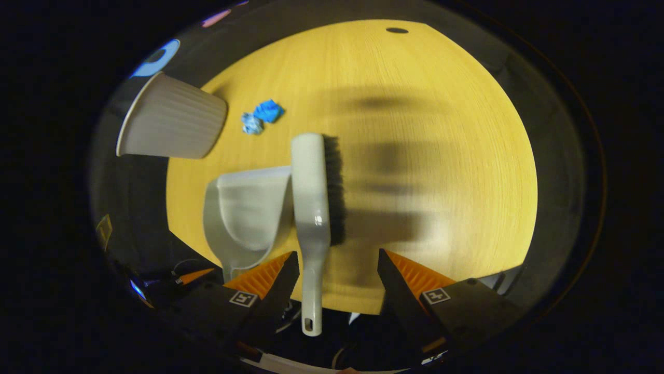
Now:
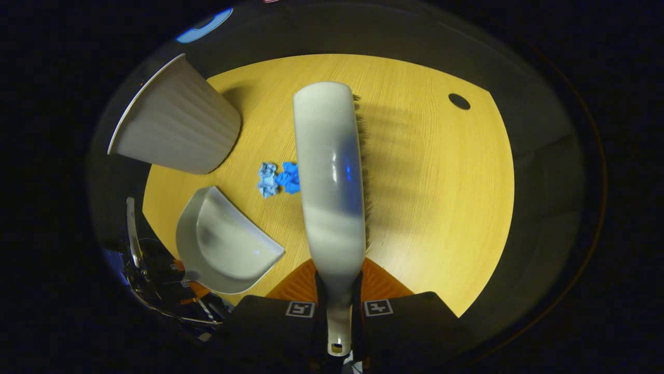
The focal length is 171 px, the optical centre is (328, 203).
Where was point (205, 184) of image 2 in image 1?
[204, 162]
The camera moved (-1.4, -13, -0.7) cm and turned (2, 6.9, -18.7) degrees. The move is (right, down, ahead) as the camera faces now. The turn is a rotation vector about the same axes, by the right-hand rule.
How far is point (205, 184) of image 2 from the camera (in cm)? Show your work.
Same point in image 1: (204, 162)
Lens distortion: too large to triangulate
Depth by eye ≈ 25.9 cm
